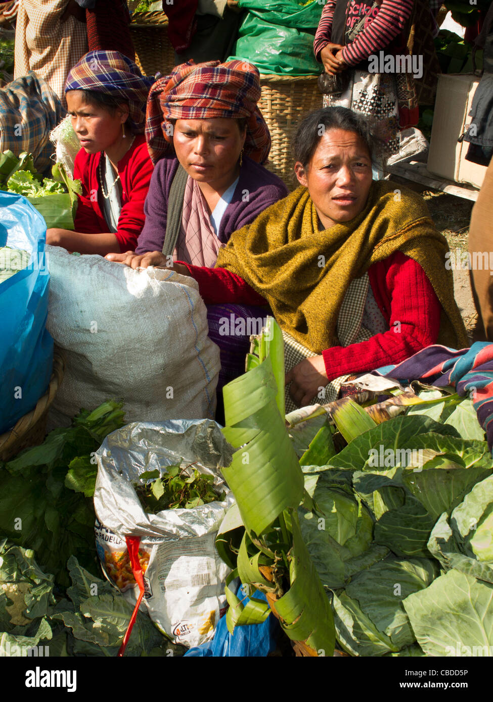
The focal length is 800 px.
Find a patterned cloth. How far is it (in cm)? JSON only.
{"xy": [337, 260], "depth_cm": 152.5}
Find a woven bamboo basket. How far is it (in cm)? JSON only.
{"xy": [285, 117], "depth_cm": 277.7}
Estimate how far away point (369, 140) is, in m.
1.493
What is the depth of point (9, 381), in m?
1.183
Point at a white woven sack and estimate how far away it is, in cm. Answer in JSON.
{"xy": [129, 340], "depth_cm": 132.0}
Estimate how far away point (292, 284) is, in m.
1.559
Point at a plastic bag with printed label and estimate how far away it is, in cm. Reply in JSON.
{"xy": [166, 531], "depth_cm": 113.3}
